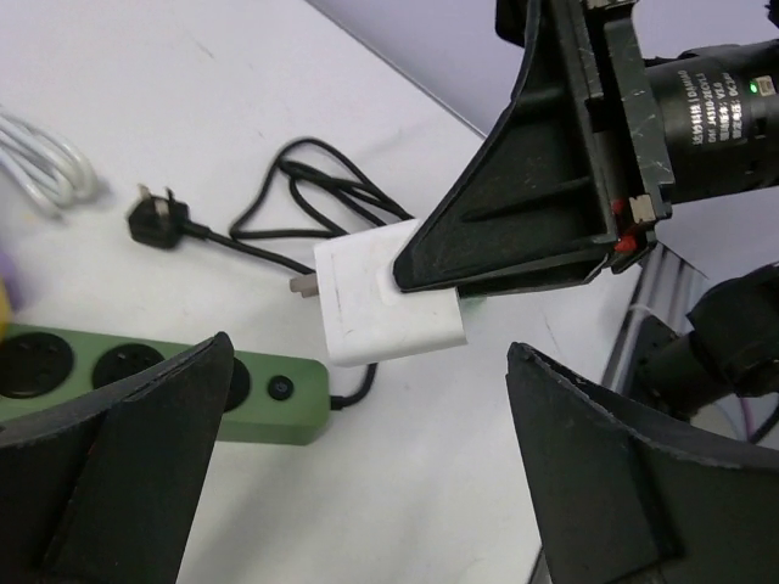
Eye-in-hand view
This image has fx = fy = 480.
What is the forward (approach-axis) distance from the jaw tips to the charger at (x=390, y=298) in centimetres?
3.9cm

gripper to the strip at (x=304, y=415): go left or go right?
Left

What's the distance from my viewpoint to the strip at (x=304, y=415) in centimetres?
27.7cm

